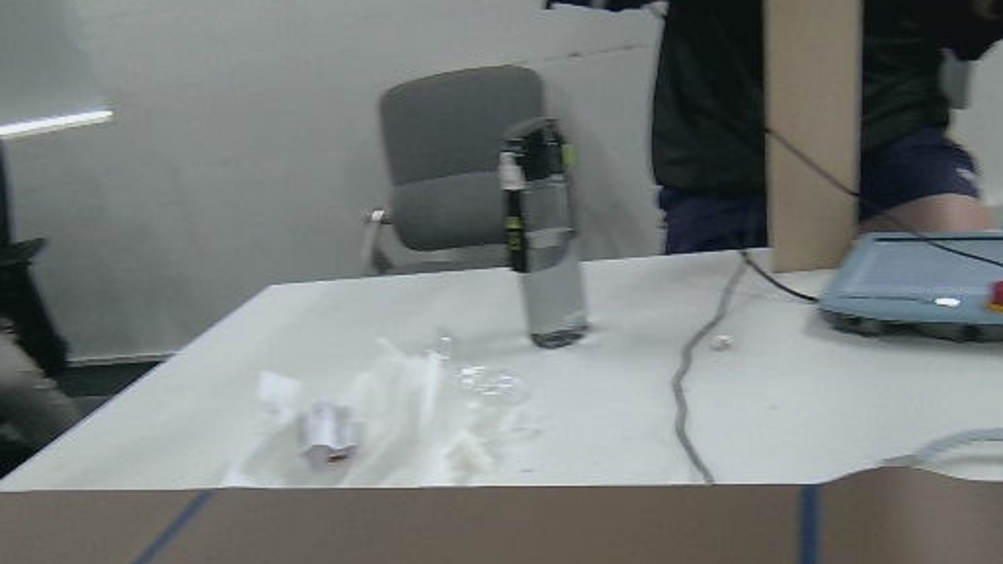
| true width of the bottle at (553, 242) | 2.9 inches |
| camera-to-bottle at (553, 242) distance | 38.0 inches |
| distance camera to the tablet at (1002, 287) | 33.3 inches |
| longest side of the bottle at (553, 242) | 9.6 inches |
